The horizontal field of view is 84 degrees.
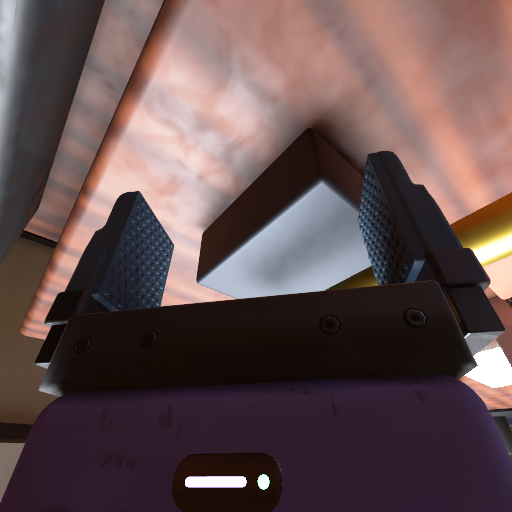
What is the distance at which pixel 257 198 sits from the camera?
20.8 cm

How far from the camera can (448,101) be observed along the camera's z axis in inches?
7.20

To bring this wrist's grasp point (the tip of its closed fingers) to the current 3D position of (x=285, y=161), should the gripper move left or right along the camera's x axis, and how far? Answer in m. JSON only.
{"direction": "right", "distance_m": 0.021}

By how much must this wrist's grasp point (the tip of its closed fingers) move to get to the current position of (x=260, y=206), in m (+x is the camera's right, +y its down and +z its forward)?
(0.004, -0.012, 0.070)

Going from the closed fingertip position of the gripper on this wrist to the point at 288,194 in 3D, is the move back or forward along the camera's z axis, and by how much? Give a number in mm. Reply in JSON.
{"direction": "forward", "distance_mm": 47}

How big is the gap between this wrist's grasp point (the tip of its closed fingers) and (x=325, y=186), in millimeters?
53

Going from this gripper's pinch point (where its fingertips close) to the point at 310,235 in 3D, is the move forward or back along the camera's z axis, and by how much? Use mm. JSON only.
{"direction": "forward", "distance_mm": 63}

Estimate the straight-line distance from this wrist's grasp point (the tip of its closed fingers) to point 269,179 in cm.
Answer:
8.3

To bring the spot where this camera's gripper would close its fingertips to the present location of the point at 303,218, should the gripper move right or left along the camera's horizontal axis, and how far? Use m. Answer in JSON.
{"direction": "right", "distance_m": 0.031}

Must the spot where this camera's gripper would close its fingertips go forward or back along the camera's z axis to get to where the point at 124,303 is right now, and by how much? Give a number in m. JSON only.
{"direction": "back", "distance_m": 0.027}

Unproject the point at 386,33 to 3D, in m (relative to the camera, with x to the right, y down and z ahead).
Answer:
(0.072, -0.122, 0.154)

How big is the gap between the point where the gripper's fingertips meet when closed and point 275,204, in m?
0.057

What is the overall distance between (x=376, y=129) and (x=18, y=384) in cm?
135.3

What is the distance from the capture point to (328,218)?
0.591 ft

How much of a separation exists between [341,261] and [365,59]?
0.130 m

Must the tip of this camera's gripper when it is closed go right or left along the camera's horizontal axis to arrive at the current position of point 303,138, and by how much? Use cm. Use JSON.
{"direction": "right", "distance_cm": 3.3}

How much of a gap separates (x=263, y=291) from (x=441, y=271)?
7.28 inches

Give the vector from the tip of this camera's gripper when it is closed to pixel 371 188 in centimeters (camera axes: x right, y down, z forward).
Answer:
(4.4, -0.3, -2.3)

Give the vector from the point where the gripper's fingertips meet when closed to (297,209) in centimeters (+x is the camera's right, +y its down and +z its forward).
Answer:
(2.6, -0.6, 4.4)

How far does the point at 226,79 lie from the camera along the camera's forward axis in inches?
6.70
